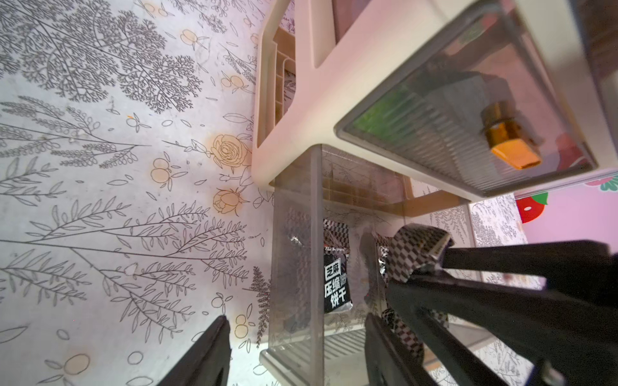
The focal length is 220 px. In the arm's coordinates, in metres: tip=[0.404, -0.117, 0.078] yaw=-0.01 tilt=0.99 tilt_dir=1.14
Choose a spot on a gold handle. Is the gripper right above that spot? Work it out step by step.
Gold handle: at (509, 144)
Going straight down, the gripper lands at: (250, 313)
Offset right in the image ≈ 0.075 m
Offset up in the image ≈ 0.074 m
Image right, in the arm's axes = (cos(yaw), sin(yaw)) = (cos(-0.01), sin(-0.01)) = (1.000, -0.010)
Image up, in the arm's axes = (-sin(yaw), cos(yaw)) = (0.010, 1.000)
Move = offset right · image right + offset up · image up = 0.075 · (1.000, -0.010) + 0.074 · (0.010, 1.000) = (0.076, 0.073) m
Target = tip + move = (0.404, -0.117) + (0.076, 0.073) = (0.480, -0.044) m
Distance to move = √(0.076² + 0.073²) = 0.105 m
Lined up (within 0.02 m)? 0.105 ≥ 0.02, so no
